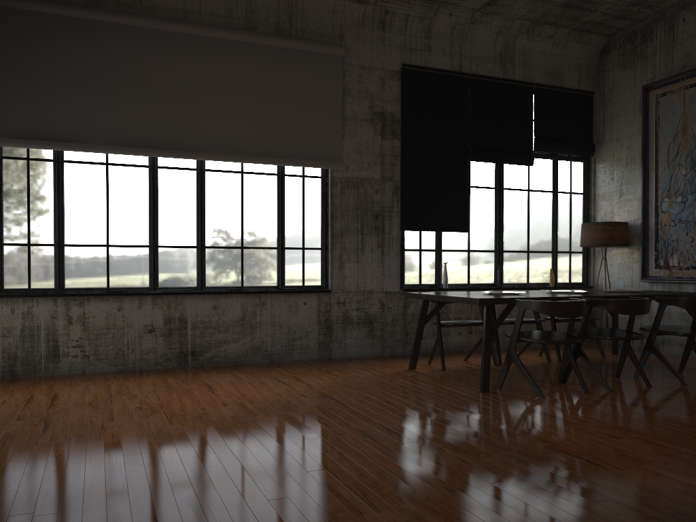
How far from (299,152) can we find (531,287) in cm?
450

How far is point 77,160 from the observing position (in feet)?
24.6

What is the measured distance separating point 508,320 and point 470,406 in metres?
2.90

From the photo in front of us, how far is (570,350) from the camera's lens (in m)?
6.68

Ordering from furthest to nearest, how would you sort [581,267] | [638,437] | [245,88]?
[581,267] > [245,88] > [638,437]

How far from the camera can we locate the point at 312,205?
28.6ft

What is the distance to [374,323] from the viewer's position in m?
9.01

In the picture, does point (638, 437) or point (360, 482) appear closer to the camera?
point (360, 482)

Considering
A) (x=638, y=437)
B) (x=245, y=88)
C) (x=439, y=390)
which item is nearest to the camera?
(x=638, y=437)

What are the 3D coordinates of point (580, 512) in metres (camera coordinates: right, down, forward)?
(1.26, 1.26, 3.26)

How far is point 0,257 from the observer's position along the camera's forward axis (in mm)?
7189

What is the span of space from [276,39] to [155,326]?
417 centimetres

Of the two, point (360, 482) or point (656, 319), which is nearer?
point (360, 482)

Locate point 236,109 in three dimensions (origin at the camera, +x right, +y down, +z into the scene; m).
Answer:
(-1.50, -2.31, 8.12)

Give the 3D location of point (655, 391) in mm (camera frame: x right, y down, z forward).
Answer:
(3304, 1189, 6472)

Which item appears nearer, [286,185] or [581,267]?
[286,185]

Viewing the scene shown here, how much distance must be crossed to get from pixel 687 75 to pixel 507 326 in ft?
15.1

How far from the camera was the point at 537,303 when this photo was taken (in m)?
6.15

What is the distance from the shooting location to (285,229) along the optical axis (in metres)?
8.56

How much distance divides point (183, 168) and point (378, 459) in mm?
5278

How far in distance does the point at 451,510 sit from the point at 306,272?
5.69 m

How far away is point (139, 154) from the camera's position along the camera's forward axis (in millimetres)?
7562

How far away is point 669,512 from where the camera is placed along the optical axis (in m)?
3.25
